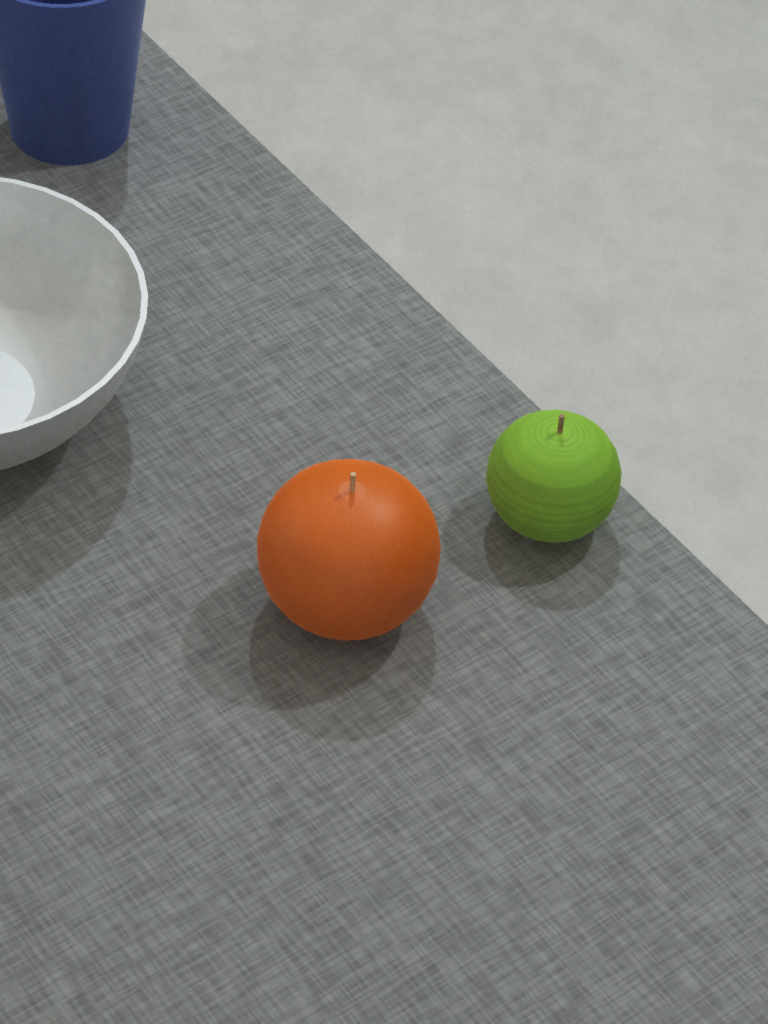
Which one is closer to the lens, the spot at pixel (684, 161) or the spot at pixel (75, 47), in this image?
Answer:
the spot at pixel (75, 47)
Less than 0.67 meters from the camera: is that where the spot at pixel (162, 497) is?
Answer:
no
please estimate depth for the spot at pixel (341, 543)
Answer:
1.11 meters
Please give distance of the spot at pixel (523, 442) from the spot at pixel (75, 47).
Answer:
0.33 meters
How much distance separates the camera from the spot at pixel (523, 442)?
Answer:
1.18 meters
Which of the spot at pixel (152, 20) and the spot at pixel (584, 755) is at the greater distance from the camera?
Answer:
the spot at pixel (152, 20)
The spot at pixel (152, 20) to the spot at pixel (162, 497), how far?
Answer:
1.51 meters
